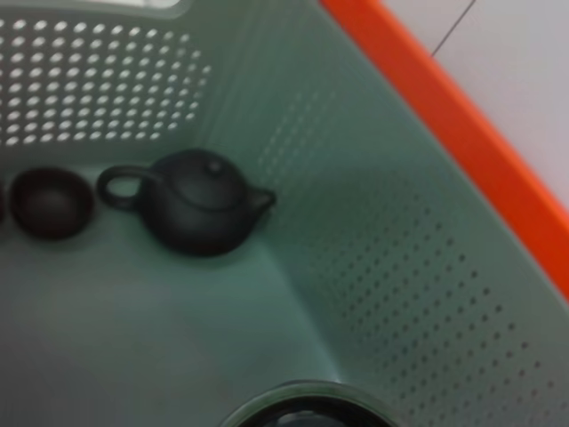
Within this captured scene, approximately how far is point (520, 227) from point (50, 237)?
0.262m

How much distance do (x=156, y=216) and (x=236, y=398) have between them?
0.126 meters

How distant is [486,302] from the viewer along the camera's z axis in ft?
0.898

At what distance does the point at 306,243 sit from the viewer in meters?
0.372

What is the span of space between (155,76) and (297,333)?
0.628 feet

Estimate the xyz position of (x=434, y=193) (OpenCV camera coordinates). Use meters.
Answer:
(0.076, -0.012, 0.284)

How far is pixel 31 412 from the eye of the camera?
0.901ft

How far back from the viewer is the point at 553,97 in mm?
291

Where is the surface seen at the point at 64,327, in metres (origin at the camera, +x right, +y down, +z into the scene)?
(-0.127, 0.063, 0.307)

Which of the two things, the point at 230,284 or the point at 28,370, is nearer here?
the point at 28,370

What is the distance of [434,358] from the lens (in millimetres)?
308

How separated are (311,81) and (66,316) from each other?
0.656 ft

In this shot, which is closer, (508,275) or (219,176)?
(508,275)

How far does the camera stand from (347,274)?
34.8cm

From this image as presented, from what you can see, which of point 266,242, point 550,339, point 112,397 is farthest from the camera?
point 266,242

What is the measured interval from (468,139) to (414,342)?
0.123m

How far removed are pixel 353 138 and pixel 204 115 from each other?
0.115 meters

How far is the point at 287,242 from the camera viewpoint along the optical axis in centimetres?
38.7

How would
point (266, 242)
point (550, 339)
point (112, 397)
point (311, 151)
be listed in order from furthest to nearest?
point (266, 242)
point (311, 151)
point (112, 397)
point (550, 339)

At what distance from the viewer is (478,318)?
28.0 cm

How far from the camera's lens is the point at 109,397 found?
295 mm

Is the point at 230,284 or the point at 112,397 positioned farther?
the point at 230,284

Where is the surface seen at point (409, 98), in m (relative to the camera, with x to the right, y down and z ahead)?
(0.063, -0.063, 0.287)
